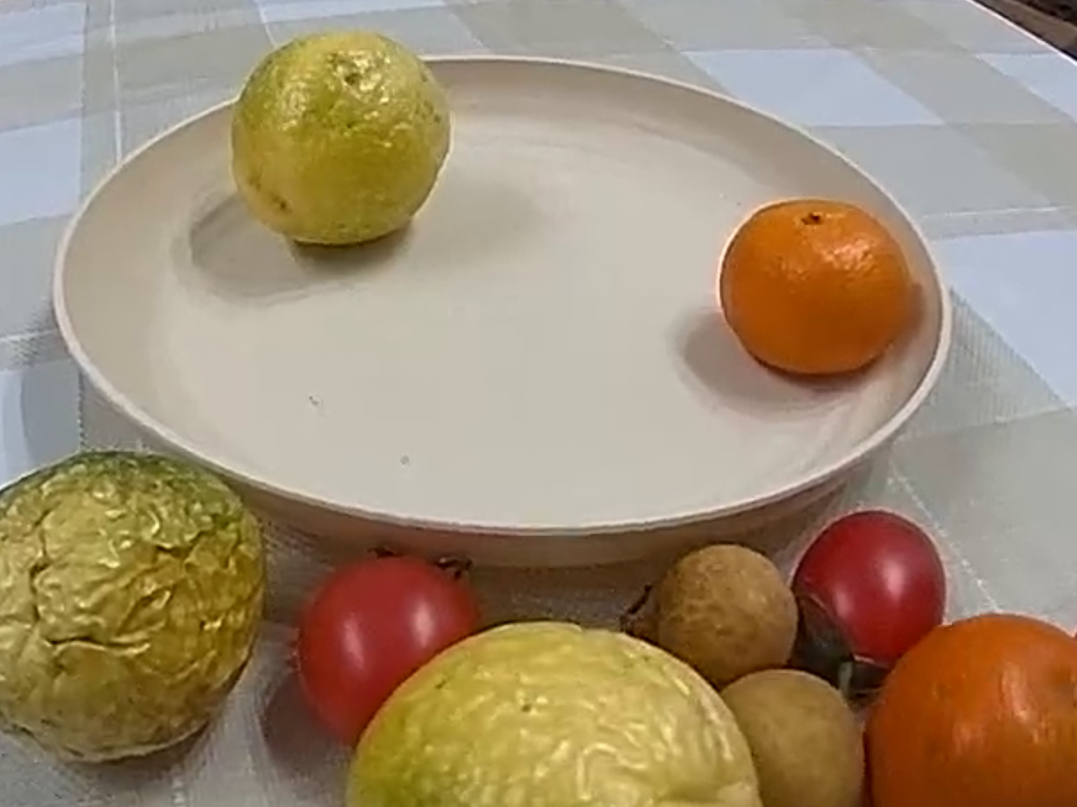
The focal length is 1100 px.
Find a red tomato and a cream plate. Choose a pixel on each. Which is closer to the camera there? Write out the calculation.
Red tomato: at (374, 616), depth ~ 19.5 cm
Cream plate: at (522, 375), depth ~ 27.7 cm
Depths: 19.5 < 27.7
Closer to the camera: red tomato
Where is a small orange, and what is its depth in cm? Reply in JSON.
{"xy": [811, 279], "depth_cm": 25.6}
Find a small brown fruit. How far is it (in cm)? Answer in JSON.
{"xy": [801, 731], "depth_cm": 16.5}
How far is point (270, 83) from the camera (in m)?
0.302
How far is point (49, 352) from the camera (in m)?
0.304
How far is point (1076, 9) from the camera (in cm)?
167.8
